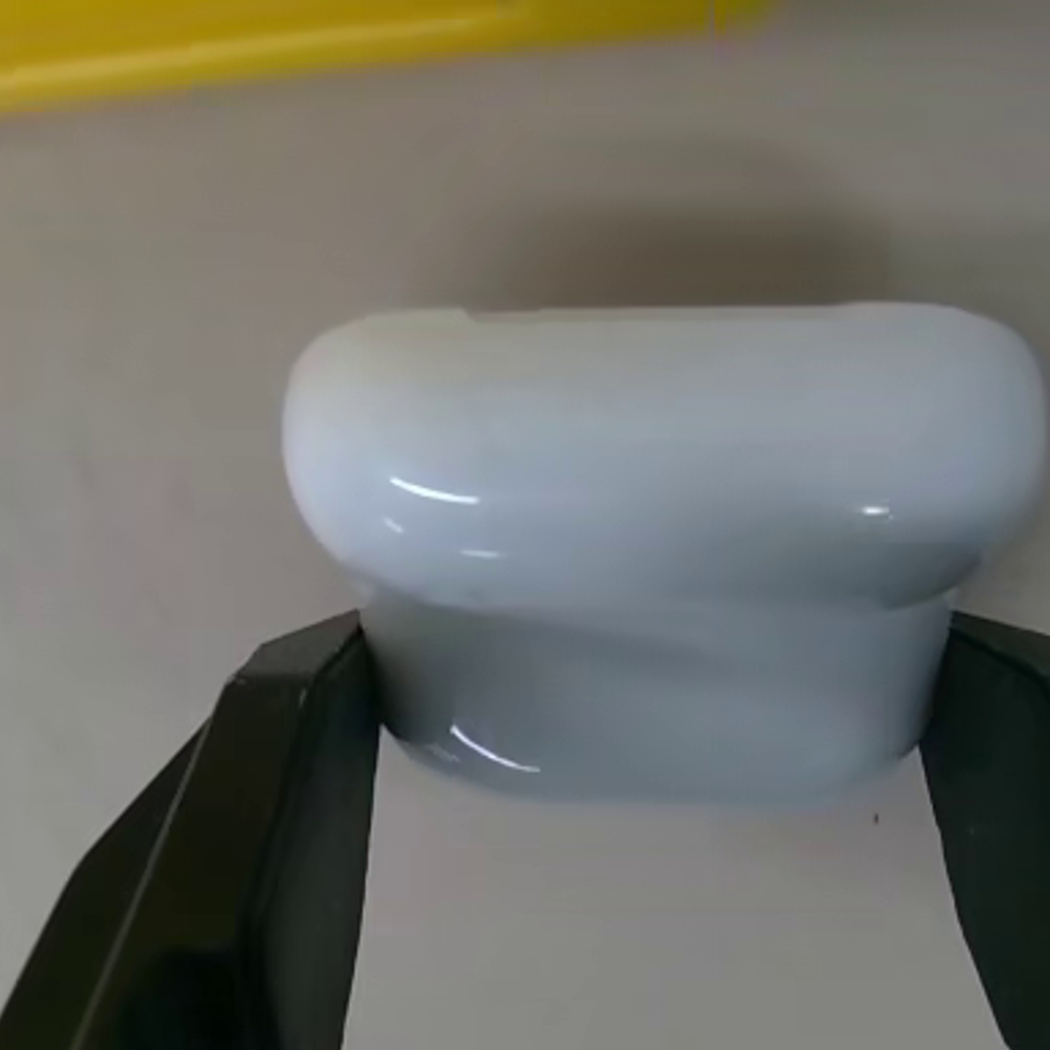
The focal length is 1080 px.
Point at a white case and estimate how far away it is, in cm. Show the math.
Location: (661, 546)
Edges: (332, 558), (990, 550)
Apparent size = √((990 - 332)² + (558 - 550)²) = 658 px
Physical size ≈ 4.7 cm
Depth = focal length × physical size / apparent size = 1080 × 4.7 / 658 = 7.7 cm
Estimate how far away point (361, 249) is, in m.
0.09
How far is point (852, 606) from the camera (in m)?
0.08
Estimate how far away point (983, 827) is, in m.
0.08
